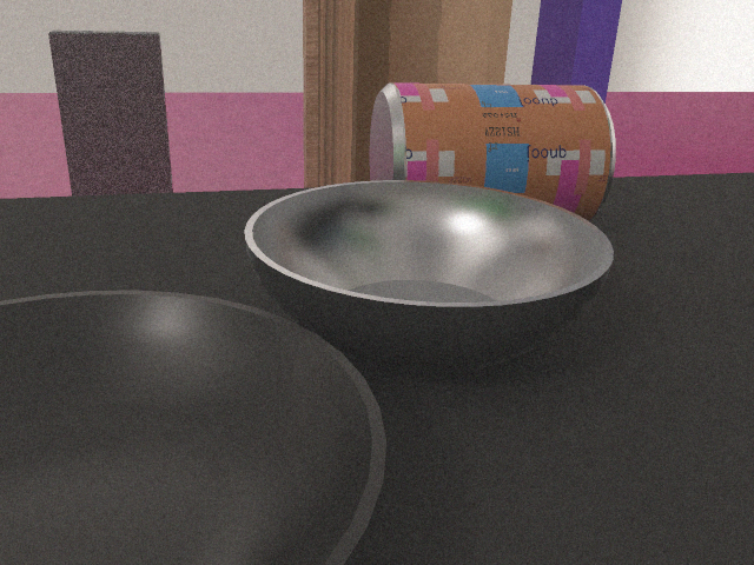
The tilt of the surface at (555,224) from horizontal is 77 degrees.
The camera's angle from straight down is 66 degrees.
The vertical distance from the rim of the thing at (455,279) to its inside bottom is 4 cm.
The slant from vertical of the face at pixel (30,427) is 66 degrees.
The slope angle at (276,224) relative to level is 74 degrees.
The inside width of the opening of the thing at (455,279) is 12 cm.
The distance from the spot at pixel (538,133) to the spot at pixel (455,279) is 9 cm.
